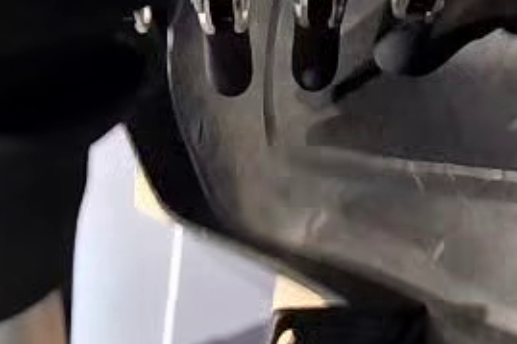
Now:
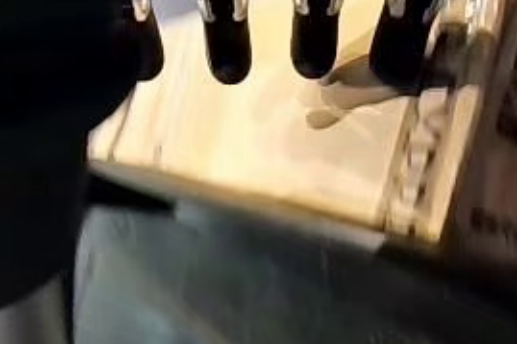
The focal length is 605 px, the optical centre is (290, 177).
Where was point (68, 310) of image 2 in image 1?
on the gripper
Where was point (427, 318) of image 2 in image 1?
out of view
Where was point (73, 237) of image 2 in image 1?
on the gripper
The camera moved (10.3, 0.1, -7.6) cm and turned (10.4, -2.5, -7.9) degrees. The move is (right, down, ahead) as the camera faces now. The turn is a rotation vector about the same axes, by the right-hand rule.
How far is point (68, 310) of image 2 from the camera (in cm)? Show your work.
In image 1: it moves with the camera, so can't triangulate
Depth by eye ≈ 7.6 cm
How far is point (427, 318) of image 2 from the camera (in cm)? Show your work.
In image 1: out of view, so can't triangulate
Depth by eye ≈ 12.1 cm
